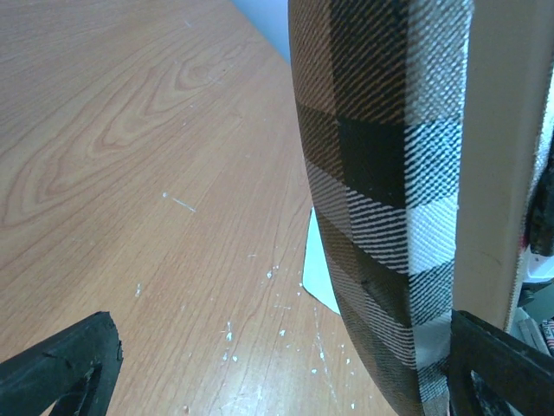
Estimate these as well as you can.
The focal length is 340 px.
Could you estimate how far the surface at [375, 297] is from the camera? No need to be exact. Don't use digits. Eight centimetres
What distance is the surface at [121, 396] from the camera at? No need to be exact. Don't use digits. Twenty centimetres
What's the camera depth reading for the surface at [197, 59]? No need to be exact. Don't use digits. Forty-five centimetres
From the surface at [108, 228], how far is the surface at [121, 396]? No need to be exact. Don't use digits. Eleven centimetres
Less than 10 centimetres between the lens and the surface at [108, 228]? True or false? False
depth of the surface at [318, 299]
No need to be exact. Don't use digits. Thirty-six centimetres
Work out how far the surface at [96, 36] is from the surface at [241, 269]. No need to be exact. Don't use digits. Twenty-seven centimetres
In this picture, how far from the camera is the surface at [96, 36]? No need to be exact. Don't use digits. Thirty-three centimetres
